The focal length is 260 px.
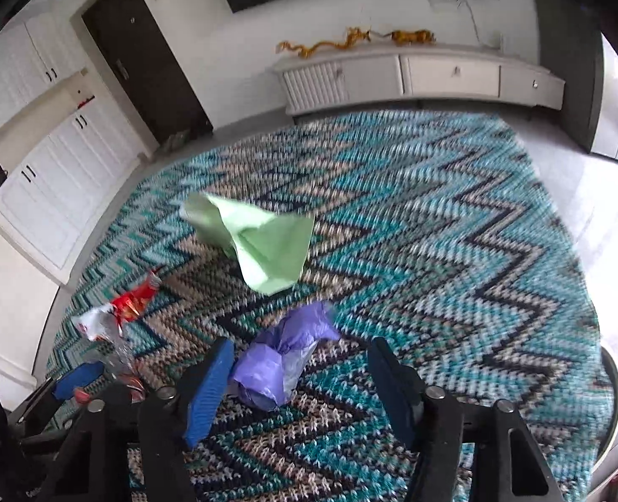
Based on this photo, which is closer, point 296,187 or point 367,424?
point 367,424

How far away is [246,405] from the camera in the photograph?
5.04 inches

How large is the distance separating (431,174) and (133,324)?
0.299 m

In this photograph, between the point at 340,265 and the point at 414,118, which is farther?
the point at 414,118

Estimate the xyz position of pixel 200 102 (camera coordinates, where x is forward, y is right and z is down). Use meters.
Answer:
(1.467, -0.725, -1.045)

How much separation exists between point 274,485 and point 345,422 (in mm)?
55

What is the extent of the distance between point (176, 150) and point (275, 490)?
7.577 ft

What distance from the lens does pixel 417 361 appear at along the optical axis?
120 millimetres

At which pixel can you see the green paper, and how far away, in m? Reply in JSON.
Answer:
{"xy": [258, 244], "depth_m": 0.162}

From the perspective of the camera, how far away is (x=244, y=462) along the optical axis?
0.347ft

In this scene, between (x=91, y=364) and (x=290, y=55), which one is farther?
(x=290, y=55)

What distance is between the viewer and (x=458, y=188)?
0.184 meters

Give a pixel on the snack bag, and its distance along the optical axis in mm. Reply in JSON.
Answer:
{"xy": [120, 311], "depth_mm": 184}

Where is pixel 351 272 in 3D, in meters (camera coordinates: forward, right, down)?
(0.166, 0.028, 0.014)

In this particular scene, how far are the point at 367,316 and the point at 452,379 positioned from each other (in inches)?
2.43

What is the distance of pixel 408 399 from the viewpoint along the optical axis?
6.6 centimetres

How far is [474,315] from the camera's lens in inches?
4.89

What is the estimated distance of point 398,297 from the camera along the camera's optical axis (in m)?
0.147

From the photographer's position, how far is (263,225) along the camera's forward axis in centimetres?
16.5

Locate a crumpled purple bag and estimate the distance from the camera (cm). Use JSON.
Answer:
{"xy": [279, 362], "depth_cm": 11.4}
